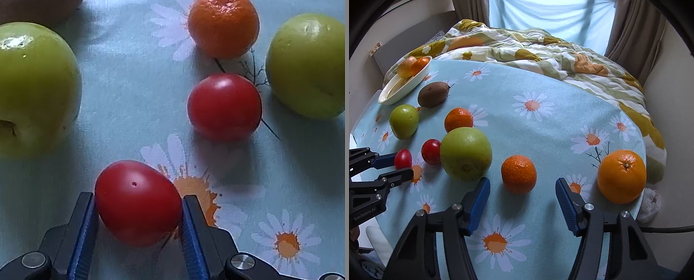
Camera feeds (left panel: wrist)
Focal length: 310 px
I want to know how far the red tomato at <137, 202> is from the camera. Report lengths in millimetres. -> 105 millimetres, roughly.
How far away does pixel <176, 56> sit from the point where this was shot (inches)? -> The camera is 6.4 inches from pixel <176, 56>.
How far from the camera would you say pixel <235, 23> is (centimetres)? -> I'd estimate 14.1 centimetres.
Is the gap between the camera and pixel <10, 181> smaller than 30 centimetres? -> Yep
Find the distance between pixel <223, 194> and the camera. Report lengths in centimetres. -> Close to 13.9 centimetres.
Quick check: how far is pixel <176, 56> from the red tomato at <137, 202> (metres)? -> It's about 0.089 metres.
